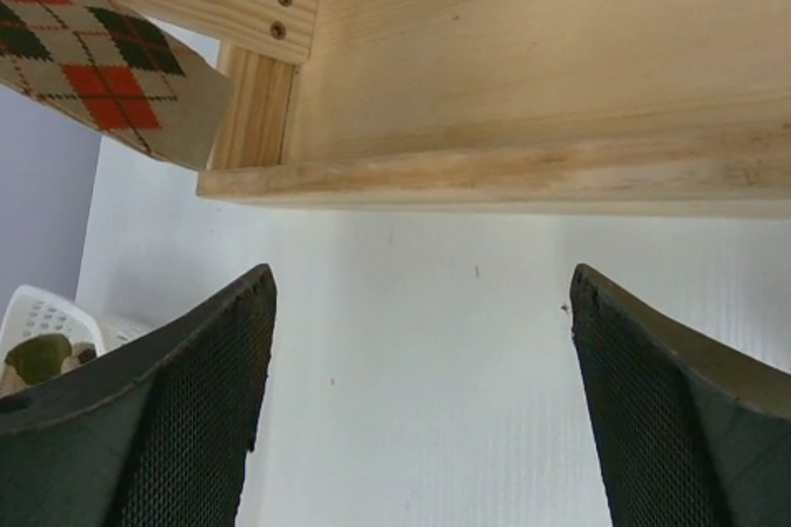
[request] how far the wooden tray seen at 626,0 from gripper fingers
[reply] Approx. 6.1 in
